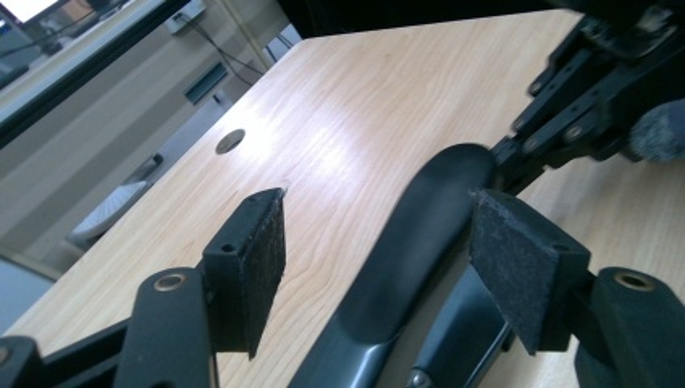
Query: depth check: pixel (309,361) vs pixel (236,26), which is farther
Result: pixel (236,26)
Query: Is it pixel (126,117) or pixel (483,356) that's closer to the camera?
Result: pixel (483,356)
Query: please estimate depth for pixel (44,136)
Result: approx. 1142 mm
